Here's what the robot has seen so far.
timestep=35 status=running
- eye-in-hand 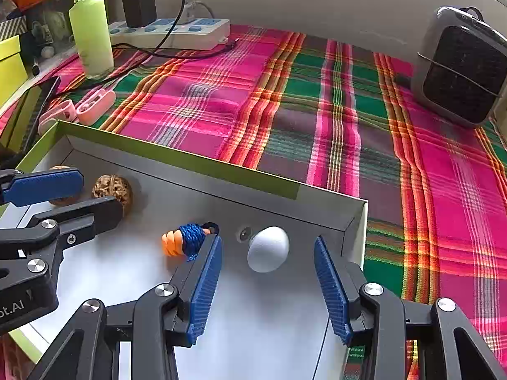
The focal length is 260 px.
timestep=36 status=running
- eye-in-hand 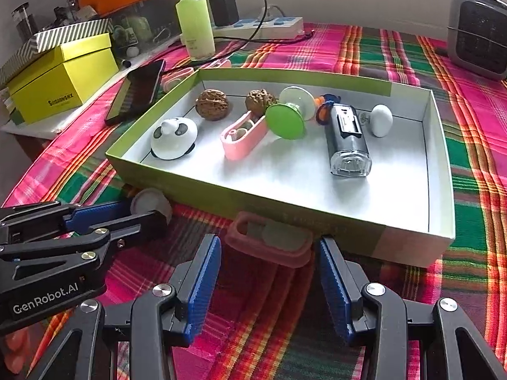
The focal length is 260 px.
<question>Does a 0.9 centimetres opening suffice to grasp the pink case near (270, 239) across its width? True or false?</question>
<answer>False.</answer>
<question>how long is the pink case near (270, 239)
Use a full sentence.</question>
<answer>The real-world length of the pink case near (270, 239) comes to approximately 5 centimetres.</answer>
